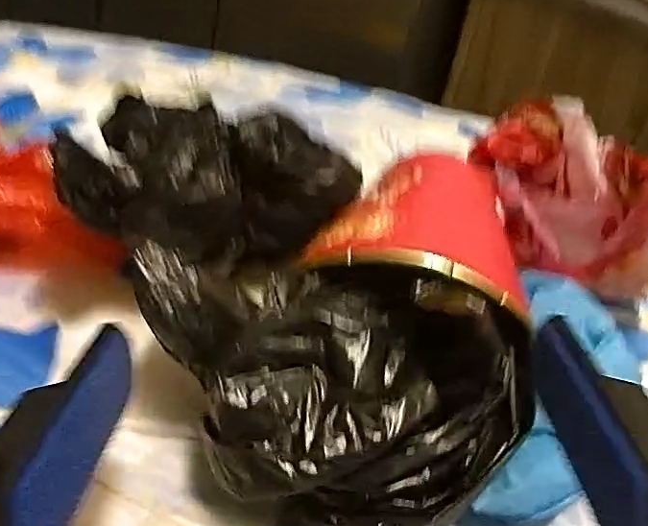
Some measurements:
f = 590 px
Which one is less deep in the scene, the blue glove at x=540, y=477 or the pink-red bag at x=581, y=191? The blue glove
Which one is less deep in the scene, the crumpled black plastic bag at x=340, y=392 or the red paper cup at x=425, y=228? The crumpled black plastic bag
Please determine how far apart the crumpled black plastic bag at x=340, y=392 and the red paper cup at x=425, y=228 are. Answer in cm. 5.4 cm
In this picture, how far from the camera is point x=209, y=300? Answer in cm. 14.5 cm
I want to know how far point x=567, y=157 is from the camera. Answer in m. 0.229 m
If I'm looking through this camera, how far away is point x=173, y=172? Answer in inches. 6.9 in
